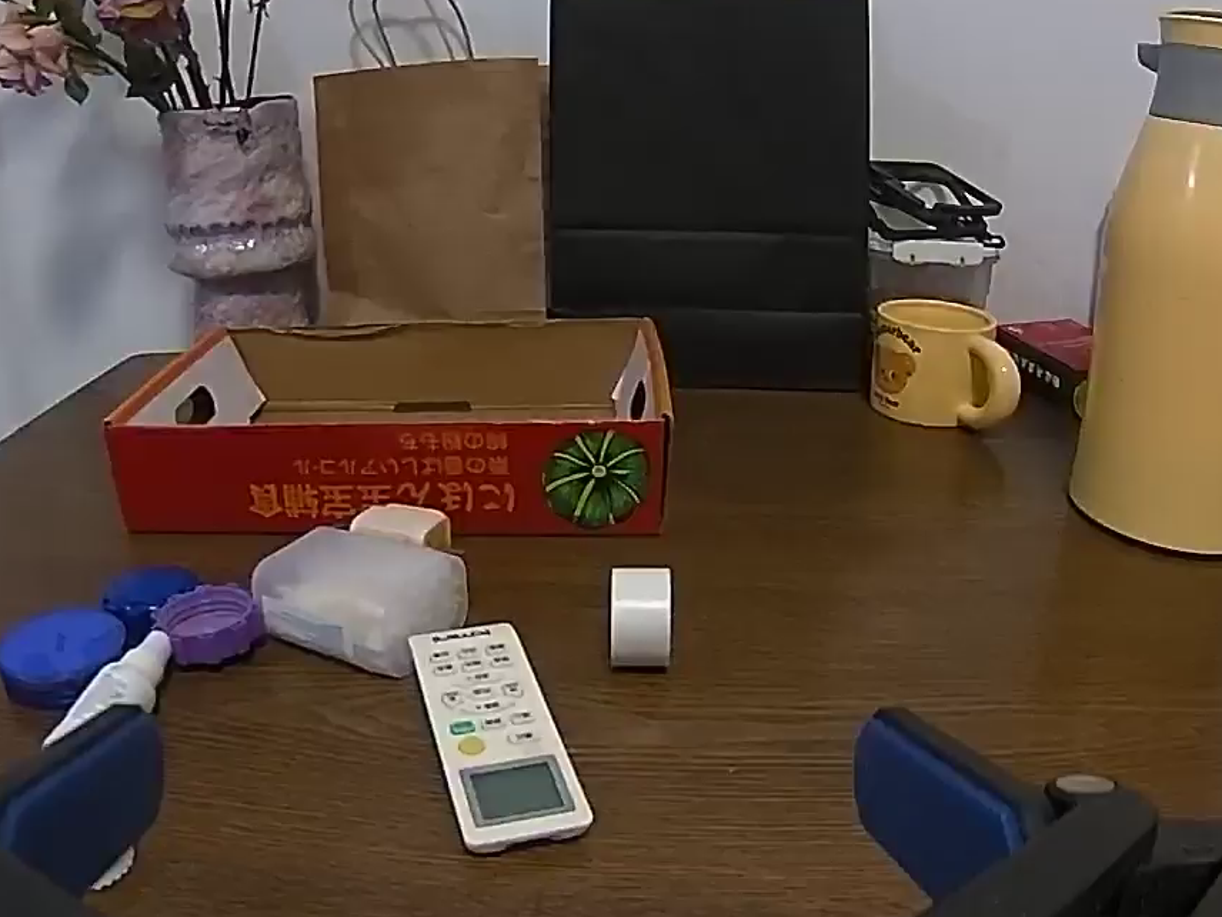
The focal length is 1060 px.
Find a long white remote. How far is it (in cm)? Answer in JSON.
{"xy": [513, 783], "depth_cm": 37.6}
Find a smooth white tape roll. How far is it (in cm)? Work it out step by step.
Pixel: (640, 590)
Opposite edges: (640, 567), (640, 667)
Span in the image = 667 - 567 = 100 px
Real span: about 4.4 cm
Depth = focal length * real span / span in the image = 1060 * 4.4 / 100 = 46.6 cm
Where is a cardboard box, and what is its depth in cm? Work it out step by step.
Pixel: (521, 429)
Opposite edges: (106, 426), (668, 426)
Span in the image = 668 - 106 = 562 px
Real span: about 32.1 cm
Depth = focal length * real span / span in the image = 1060 * 32.1 / 562 = 60.5 cm
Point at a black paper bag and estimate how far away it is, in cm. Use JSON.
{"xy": [704, 106], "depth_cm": 77.6}
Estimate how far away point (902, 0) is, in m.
0.812
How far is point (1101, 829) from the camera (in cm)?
7.6
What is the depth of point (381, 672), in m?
0.464
